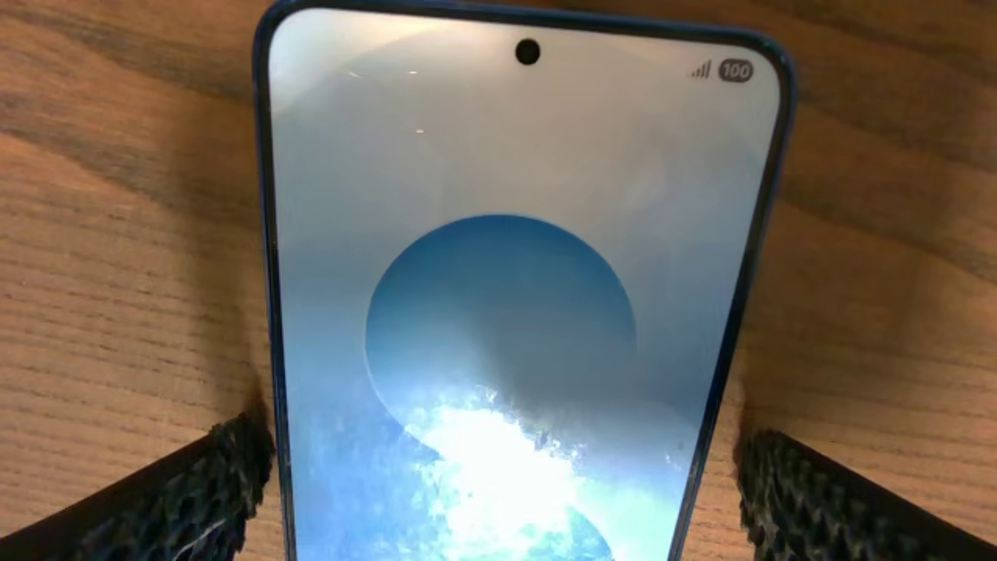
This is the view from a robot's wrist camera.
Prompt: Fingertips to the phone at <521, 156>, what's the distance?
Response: About 56 millimetres.

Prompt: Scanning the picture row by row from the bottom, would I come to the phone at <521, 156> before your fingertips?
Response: No.

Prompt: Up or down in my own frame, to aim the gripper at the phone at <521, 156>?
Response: Up.

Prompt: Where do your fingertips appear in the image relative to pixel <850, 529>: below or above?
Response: Above.

